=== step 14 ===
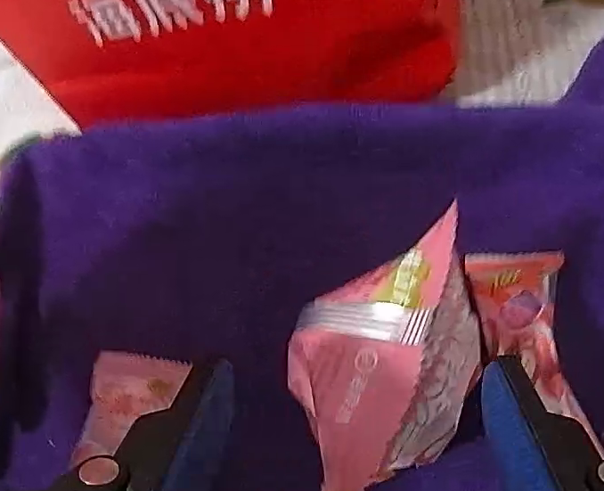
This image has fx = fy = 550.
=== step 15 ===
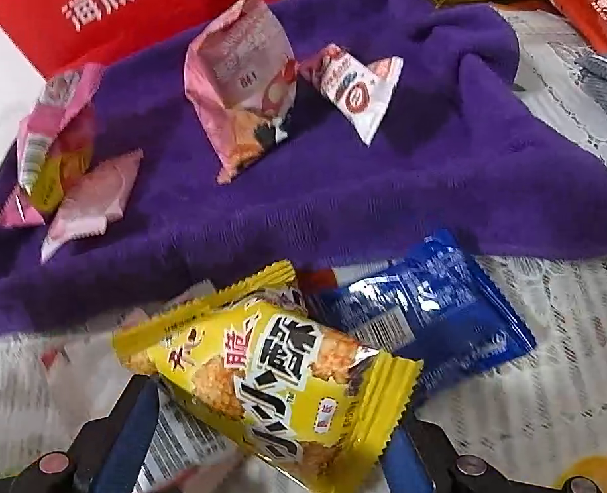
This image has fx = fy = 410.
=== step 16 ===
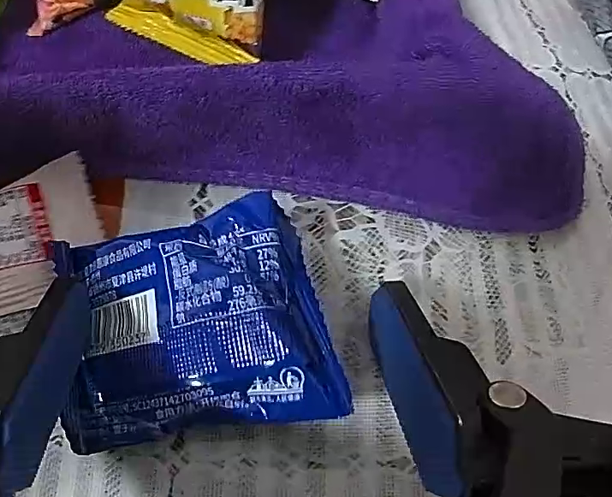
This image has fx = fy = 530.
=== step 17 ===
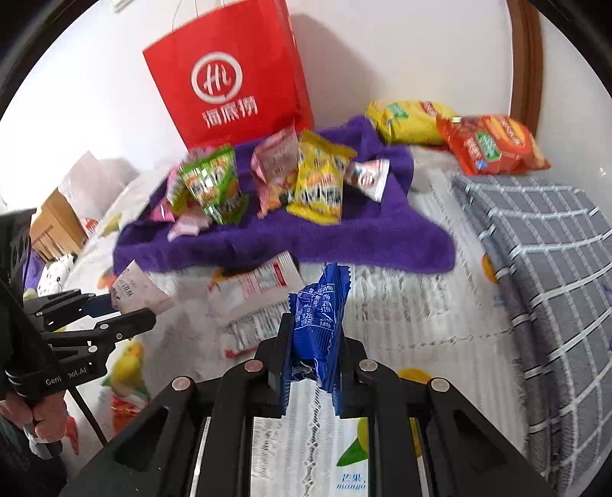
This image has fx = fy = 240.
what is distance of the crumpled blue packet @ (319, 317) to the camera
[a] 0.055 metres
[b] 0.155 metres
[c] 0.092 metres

[c]

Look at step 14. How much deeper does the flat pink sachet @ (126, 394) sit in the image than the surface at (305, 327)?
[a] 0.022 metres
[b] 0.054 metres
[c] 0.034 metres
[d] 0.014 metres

[b]

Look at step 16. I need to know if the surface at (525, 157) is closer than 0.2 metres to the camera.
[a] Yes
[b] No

[a]

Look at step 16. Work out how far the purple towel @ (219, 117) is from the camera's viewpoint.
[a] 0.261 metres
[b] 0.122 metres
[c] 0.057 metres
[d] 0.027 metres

[b]

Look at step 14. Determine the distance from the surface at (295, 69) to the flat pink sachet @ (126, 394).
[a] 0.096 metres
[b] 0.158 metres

[b]

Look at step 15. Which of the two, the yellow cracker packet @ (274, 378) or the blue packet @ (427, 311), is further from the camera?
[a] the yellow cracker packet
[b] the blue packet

[b]

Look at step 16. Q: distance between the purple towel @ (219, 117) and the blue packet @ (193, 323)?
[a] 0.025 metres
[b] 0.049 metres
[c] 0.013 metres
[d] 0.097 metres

[b]

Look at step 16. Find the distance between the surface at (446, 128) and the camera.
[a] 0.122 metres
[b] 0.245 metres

[a]

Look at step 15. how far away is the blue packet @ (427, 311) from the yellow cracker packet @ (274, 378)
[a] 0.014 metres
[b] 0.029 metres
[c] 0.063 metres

[c]

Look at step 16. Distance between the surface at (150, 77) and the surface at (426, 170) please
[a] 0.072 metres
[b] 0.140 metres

[a]

